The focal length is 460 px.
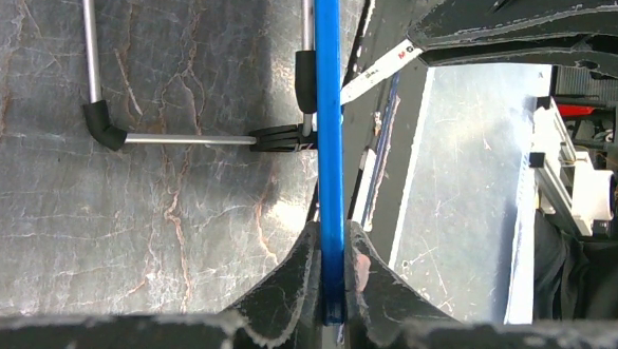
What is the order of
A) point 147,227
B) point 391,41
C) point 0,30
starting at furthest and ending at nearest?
point 391,41, point 147,227, point 0,30

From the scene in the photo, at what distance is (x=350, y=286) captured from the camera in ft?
0.309

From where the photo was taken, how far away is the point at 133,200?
243 millimetres

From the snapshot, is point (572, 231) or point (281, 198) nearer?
point (281, 198)

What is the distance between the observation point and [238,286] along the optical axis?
0.295 m

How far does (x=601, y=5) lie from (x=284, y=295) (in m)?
0.169

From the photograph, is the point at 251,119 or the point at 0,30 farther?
the point at 251,119

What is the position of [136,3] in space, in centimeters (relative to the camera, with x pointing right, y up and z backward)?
(-9.0, 8.9, -24.4)

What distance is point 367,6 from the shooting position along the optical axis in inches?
15.91

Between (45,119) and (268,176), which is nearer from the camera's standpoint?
(45,119)

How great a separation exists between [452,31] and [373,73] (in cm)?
4.2

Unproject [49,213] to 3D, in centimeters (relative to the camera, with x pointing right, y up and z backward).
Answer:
(-11.8, -1.8, -21.4)

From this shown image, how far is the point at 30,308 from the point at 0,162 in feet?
0.214

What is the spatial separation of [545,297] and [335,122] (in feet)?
3.511

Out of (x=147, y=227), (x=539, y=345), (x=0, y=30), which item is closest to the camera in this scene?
(x=539, y=345)

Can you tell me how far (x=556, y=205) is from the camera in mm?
914

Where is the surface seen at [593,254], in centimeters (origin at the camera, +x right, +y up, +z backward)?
(67.7, -19.1, -103.9)

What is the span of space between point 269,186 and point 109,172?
0.361 ft

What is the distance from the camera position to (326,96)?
110 mm

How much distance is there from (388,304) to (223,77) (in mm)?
228

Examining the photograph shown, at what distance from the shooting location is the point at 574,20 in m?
0.179

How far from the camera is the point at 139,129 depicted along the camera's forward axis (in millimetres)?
245

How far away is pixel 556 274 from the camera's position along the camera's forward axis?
101.6 cm
